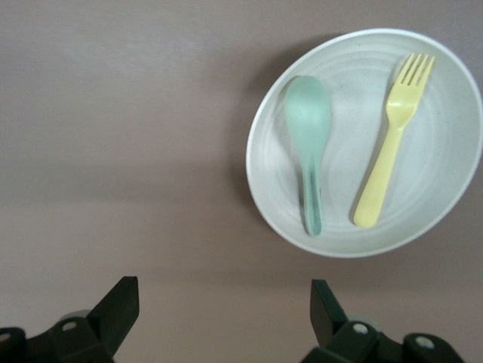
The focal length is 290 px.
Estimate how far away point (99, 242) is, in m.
0.30
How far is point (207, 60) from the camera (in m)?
0.24
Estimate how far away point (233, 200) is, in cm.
29.1
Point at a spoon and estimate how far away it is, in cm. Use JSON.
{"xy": [308, 128], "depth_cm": 24.4}
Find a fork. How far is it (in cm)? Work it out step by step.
Pixel: (389, 154)
Opposite edges: (358, 226), (420, 53)
Span in the image = sqrt((420 - 358)^2 + (226 - 53)^2) = 184 px
Real span: about 16.2 cm
Depth = focal length * real span / span in the image = 290 * 16.2 / 184 = 25.5 cm
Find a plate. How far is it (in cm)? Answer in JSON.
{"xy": [446, 188], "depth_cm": 27.5}
